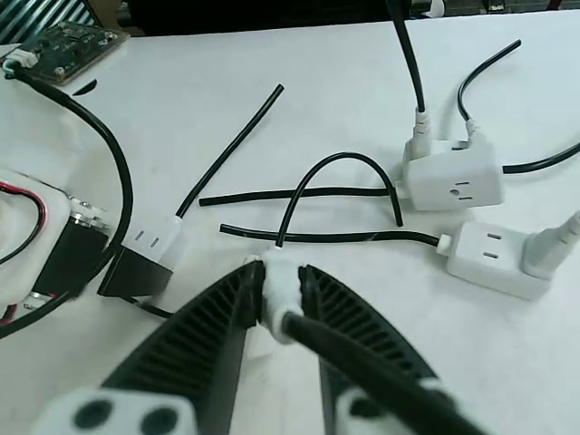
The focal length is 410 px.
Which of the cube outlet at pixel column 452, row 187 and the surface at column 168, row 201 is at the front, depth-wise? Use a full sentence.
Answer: Between the cube outlet at pixel column 452, row 187 and the surface at column 168, row 201, the lens is nearest to the cube outlet at pixel column 452, row 187.
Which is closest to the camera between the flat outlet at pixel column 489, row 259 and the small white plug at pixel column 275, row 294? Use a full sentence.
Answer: Looking at the flat outlet at pixel column 489, row 259 and the small white plug at pixel column 275, row 294, the camera sits closer to the small white plug.
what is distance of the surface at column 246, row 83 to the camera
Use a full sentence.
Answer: The surface at column 246, row 83 has a depth from the camera of 34 cm.
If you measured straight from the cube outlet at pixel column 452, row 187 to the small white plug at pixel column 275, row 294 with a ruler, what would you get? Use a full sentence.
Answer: The distance from the cube outlet at pixel column 452, row 187 to the small white plug at pixel column 275, row 294 is 15 cm.
